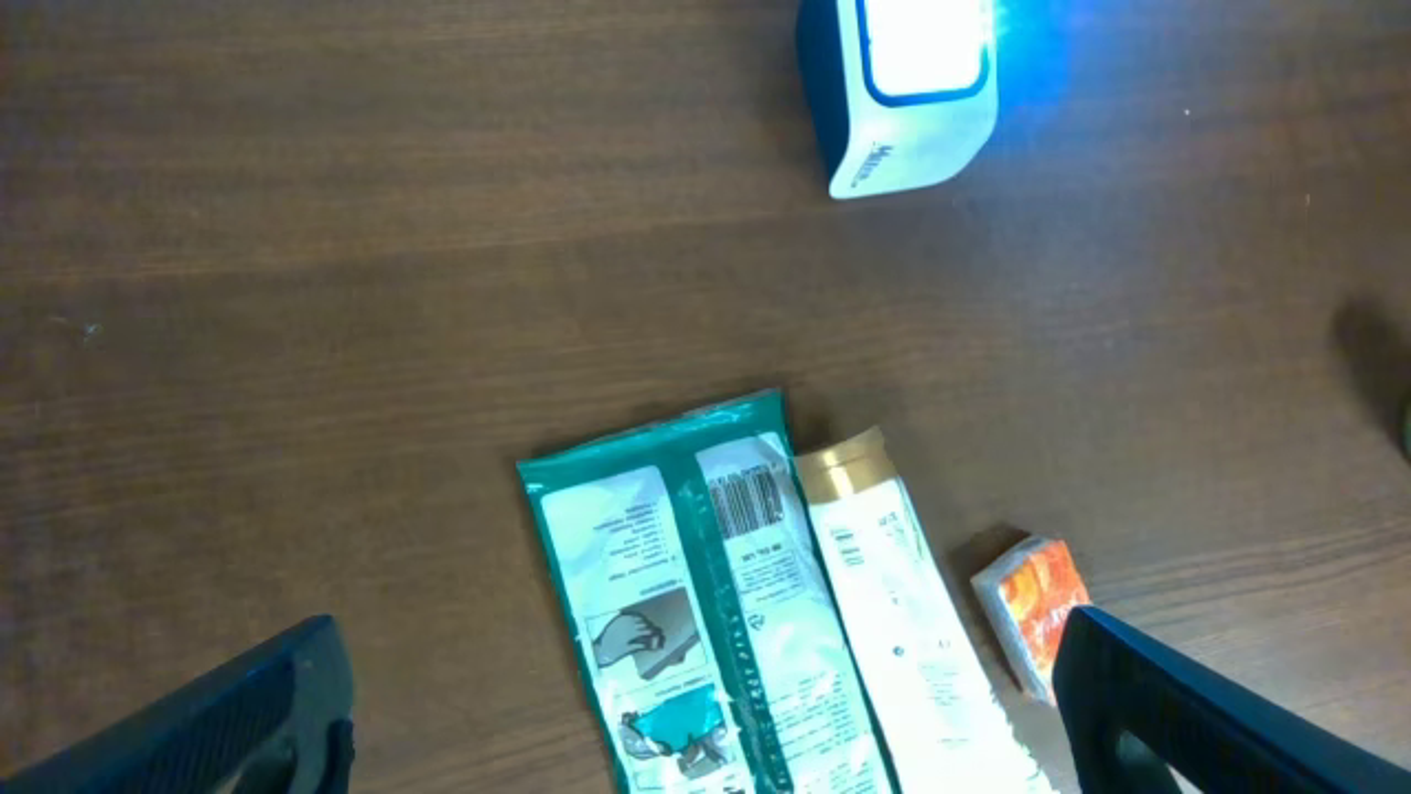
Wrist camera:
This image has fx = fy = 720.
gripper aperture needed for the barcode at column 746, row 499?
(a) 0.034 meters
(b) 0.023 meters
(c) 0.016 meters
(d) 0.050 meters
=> (a)
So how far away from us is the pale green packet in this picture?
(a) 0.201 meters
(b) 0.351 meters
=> (b)
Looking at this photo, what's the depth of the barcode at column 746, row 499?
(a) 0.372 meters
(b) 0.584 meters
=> (a)
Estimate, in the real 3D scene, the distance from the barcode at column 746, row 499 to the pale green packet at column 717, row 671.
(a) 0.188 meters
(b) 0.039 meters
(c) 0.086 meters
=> (c)
